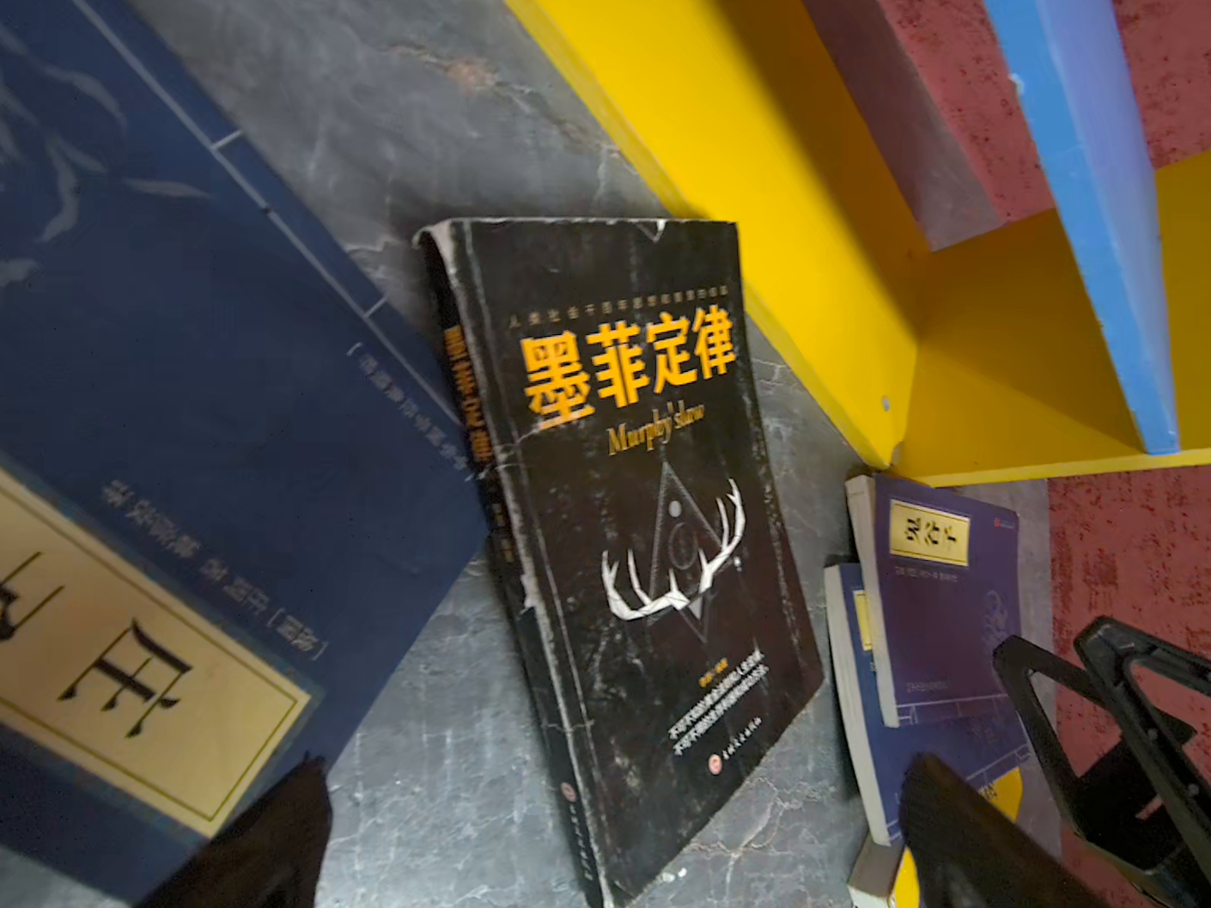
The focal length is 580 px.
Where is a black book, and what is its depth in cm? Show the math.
Position in the image: (591, 317)
Opposite edges: (576, 220), (702, 827)
Size in the image = √((702 - 576)² + (827 - 220)²) = 620 px
Actual size ≈ 20.9 cm
Depth = focal length · actual size / size in the image = 580 · 20.9 / 620 = 19.6 cm
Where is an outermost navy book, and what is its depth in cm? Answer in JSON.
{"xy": [934, 539], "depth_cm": 37.0}
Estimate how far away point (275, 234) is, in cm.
14.9
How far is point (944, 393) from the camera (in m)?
0.386
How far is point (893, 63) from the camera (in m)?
0.481
